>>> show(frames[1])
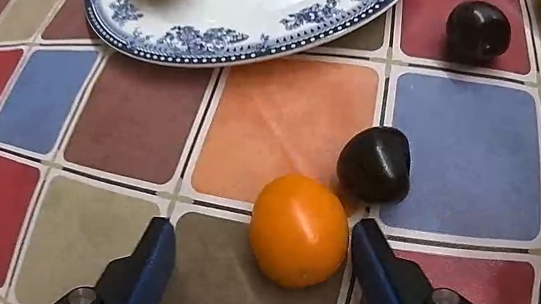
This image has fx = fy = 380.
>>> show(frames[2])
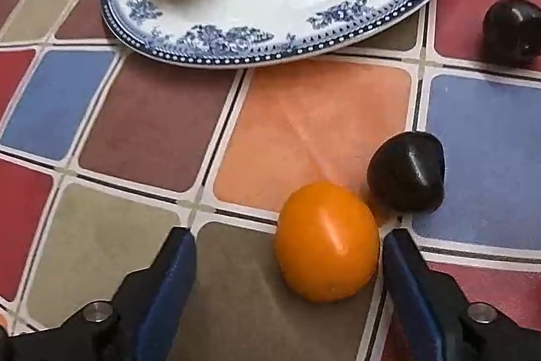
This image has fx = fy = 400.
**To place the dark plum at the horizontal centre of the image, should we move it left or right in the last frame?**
left

